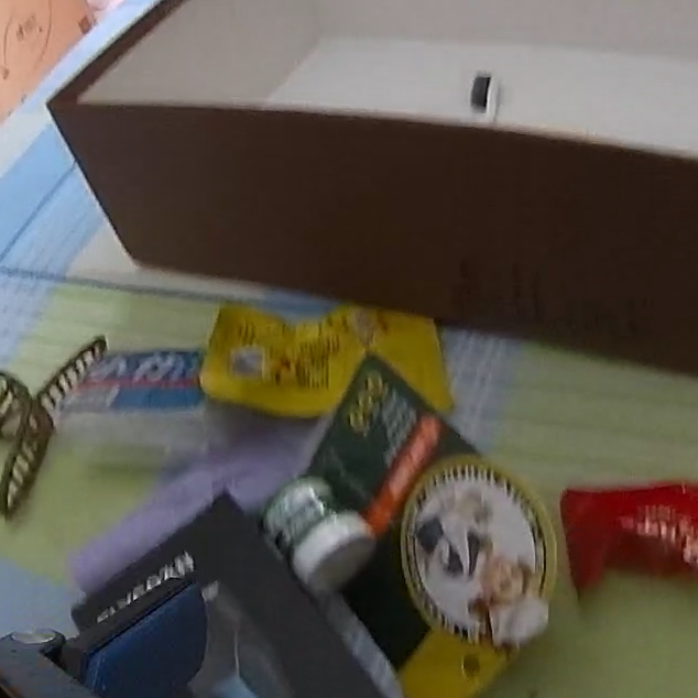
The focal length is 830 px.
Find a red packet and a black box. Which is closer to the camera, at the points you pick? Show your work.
Red packet: pixel (655, 533), depth ≈ 27.9 cm
Black box: pixel (281, 676), depth ≈ 25.0 cm
Comparison: 25.0 < 27.9
Answer: black box
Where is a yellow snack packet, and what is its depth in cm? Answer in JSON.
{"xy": [314, 351], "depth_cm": 36.7}
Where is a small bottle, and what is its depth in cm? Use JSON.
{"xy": [334, 545], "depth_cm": 27.8}
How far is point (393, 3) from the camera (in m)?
0.533
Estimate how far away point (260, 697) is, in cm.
24.6
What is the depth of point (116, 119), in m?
0.354
